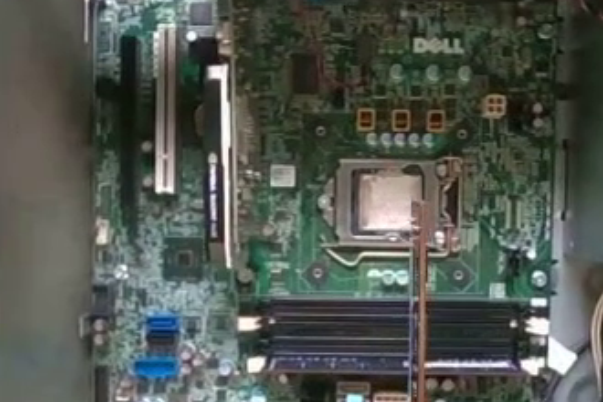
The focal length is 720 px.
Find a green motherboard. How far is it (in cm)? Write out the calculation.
Position in the image: (371, 106)
Edges: (95, 183), (550, 193)
Apparent size = √((550 - 95)² + (193 - 183)²) = 455 px
Physical size ≈ 24.3 cm
Depth = focal length · physical size / apparent size = 720 · 24.3 / 455 = 38.5 cm
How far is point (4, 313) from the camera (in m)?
0.291
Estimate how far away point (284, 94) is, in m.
0.383
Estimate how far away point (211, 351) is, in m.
0.388
